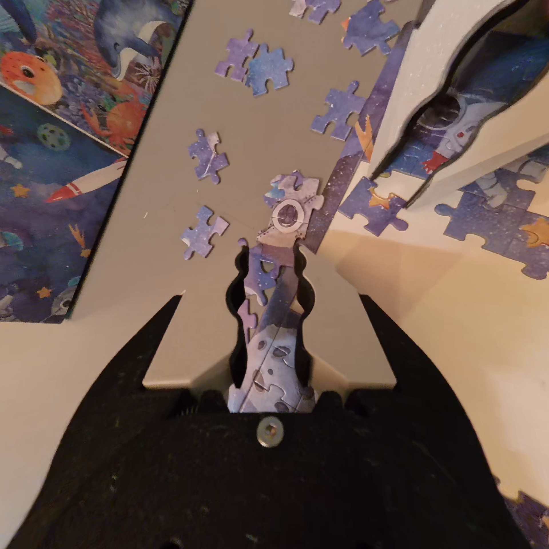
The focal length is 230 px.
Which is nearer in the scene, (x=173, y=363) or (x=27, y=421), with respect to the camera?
(x=173, y=363)

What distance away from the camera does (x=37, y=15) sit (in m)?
0.141

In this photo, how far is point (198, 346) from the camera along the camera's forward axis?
0.243 ft

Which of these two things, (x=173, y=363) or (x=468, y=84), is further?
(x=468, y=84)

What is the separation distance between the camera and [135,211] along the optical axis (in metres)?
0.193

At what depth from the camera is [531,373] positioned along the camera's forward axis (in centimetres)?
12.1

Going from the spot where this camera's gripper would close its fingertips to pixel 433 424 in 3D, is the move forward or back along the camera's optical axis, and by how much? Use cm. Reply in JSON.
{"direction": "back", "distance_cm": 9.7}

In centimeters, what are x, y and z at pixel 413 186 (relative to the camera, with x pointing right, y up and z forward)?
(8.7, 5.5, 14.4)

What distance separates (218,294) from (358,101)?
0.532 ft

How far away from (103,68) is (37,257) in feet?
0.484

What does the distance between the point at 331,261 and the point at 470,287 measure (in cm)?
7.8

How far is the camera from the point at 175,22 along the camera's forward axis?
0.629ft

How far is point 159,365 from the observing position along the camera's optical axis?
0.068 m

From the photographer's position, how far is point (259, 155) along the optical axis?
0.563ft

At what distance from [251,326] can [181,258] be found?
3.01 inches

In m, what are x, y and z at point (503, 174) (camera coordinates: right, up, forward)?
(0.132, 0.058, 0.133)

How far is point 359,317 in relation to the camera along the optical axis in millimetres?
86

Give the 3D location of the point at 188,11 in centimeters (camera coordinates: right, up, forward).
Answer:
(-7.5, 22.8, 19.9)

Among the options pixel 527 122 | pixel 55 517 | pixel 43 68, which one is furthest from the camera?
pixel 43 68

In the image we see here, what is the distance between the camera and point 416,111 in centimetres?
11.0

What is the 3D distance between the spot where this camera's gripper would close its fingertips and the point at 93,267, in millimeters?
162

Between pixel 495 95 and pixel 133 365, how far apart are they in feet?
0.753

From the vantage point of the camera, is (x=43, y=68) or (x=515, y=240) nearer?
(x=515, y=240)

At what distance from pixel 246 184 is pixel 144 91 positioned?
0.122 meters

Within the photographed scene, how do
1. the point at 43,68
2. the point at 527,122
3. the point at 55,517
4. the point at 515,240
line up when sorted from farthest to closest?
the point at 43,68, the point at 515,240, the point at 527,122, the point at 55,517

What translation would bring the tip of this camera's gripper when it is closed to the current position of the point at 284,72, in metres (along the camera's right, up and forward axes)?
(0.007, 0.136, 0.019)

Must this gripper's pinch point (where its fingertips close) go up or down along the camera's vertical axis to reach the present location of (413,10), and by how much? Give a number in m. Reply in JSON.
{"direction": "up", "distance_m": 0.162}
